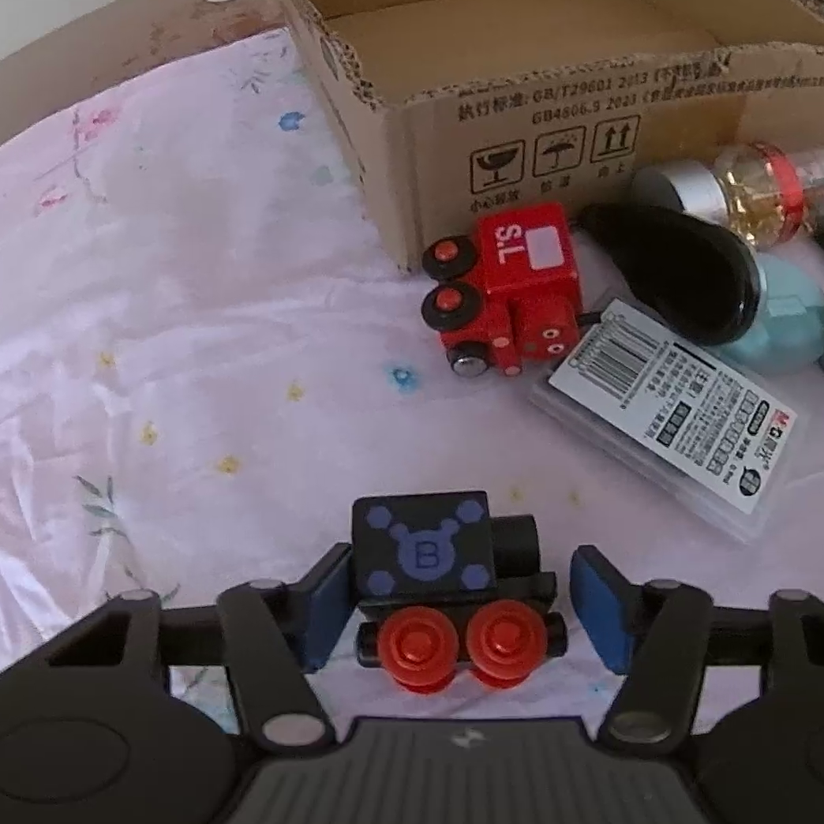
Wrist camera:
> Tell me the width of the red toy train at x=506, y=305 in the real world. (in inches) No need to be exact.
~2in
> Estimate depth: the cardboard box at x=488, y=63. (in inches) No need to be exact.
~11in
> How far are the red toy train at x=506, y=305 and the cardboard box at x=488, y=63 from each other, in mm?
~187mm
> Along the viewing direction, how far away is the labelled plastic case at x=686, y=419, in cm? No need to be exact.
~18cm
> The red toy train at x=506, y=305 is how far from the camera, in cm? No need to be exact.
~18cm
